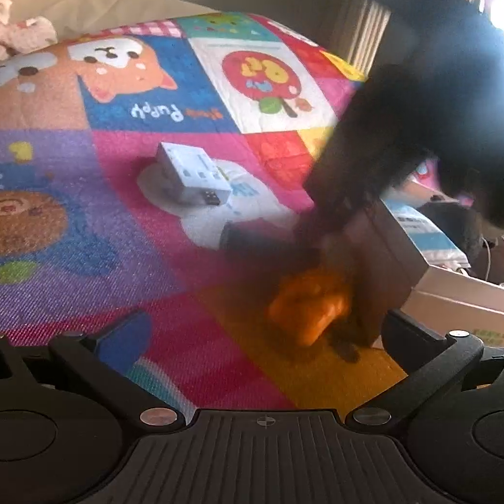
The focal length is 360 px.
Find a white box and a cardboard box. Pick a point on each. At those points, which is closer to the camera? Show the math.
White box: at (197, 183), depth ≈ 29.0 cm
Cardboard box: at (445, 301), depth ≈ 19.8 cm
Comparison: 19.8 < 29.0
Closer: cardboard box
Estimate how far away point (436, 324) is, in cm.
20.8
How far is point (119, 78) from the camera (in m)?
0.356
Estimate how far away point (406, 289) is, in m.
0.199
